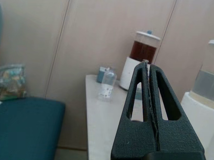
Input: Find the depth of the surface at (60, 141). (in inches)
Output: 67.0 inches or so.
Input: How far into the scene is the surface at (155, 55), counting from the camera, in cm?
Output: Somewhere near 156.7 centimeters.
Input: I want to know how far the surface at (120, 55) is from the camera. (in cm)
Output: Its depth is about 152.9 centimeters.
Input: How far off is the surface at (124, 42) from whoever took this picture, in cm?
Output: Somewhere near 149.9 centimeters.
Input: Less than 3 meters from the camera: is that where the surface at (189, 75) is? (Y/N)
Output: Y
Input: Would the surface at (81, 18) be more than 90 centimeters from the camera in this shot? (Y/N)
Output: Y
